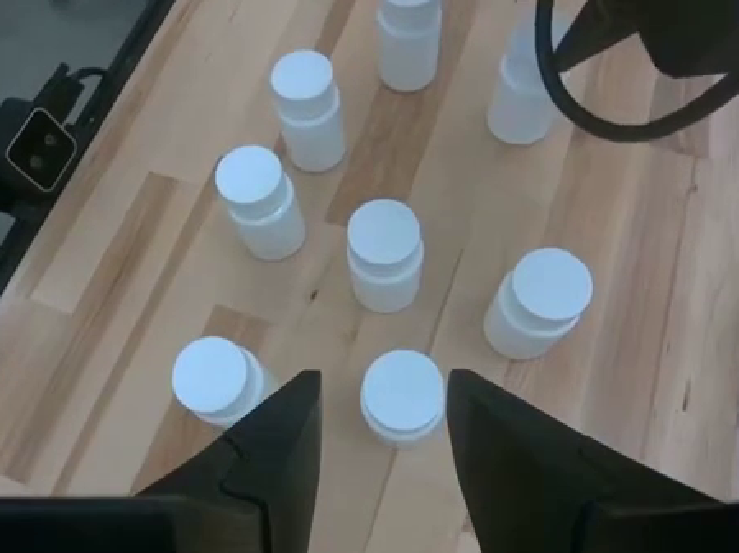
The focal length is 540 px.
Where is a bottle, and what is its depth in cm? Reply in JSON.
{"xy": [306, 91], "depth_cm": 29.5}
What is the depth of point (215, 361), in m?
0.246
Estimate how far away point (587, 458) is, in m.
0.067
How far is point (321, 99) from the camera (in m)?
0.298
